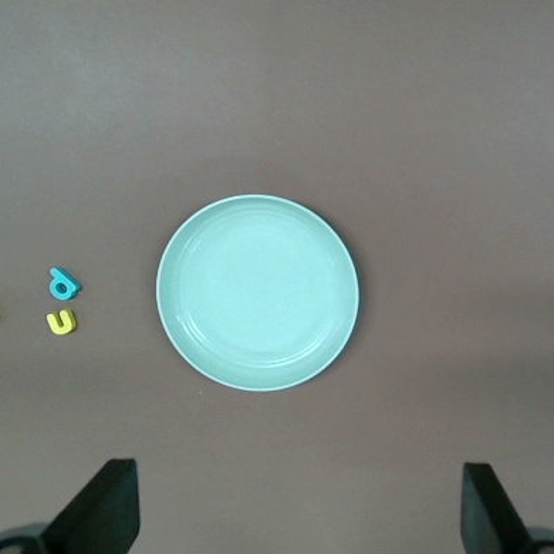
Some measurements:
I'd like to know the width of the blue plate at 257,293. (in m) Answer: 0.20
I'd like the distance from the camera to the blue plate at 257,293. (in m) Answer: 0.56
